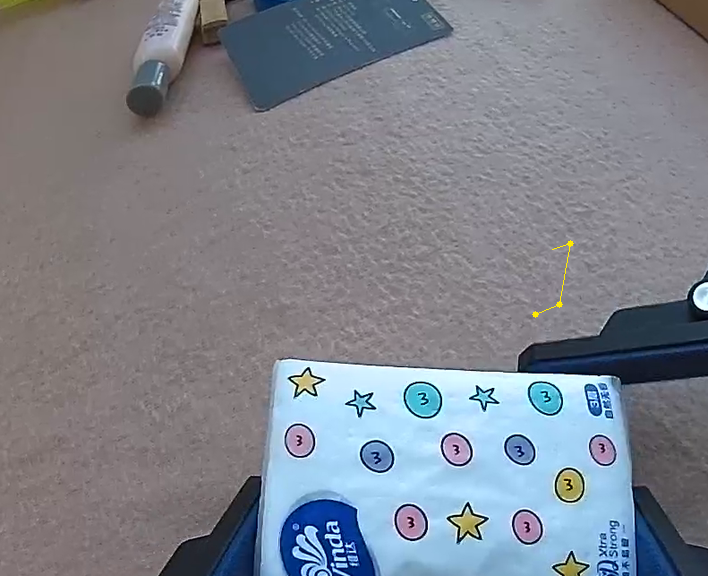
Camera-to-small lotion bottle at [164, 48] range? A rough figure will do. 0.19 m
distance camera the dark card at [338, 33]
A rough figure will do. 0.21 m
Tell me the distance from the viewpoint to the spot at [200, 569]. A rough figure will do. 0.08 m
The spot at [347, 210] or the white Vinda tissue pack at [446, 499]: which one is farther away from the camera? The spot at [347, 210]
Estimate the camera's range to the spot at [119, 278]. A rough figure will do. 0.16 m
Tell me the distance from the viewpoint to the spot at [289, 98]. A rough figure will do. 0.20 m
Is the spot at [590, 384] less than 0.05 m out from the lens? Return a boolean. False
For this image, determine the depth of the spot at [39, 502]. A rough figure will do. 0.12 m
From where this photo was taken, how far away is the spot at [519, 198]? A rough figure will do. 0.17 m
